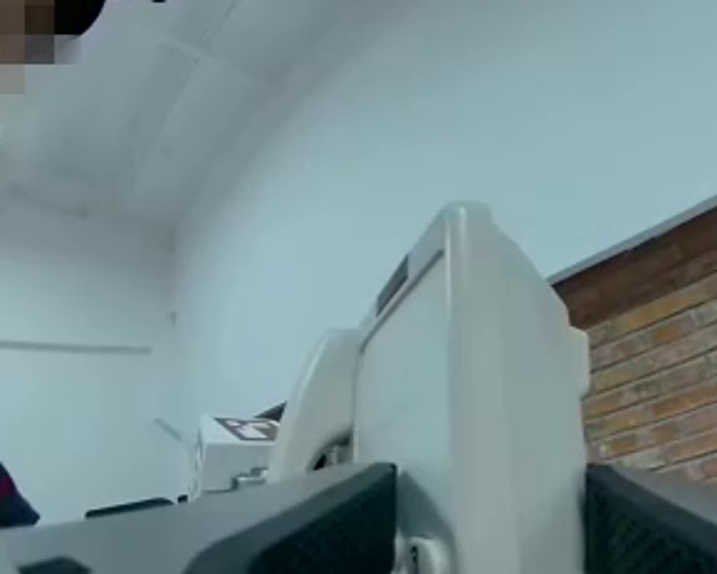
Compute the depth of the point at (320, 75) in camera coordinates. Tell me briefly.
About 172 cm from the camera.
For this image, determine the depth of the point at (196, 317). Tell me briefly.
I'd say 250 cm.
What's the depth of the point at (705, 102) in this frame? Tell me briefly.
54 cm, roughly.
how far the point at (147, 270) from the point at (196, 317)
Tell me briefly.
About 76 cm.
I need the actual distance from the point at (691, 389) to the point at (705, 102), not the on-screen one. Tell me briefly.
The distance is about 69 cm.
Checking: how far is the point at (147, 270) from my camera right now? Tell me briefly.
Looks like 290 cm.
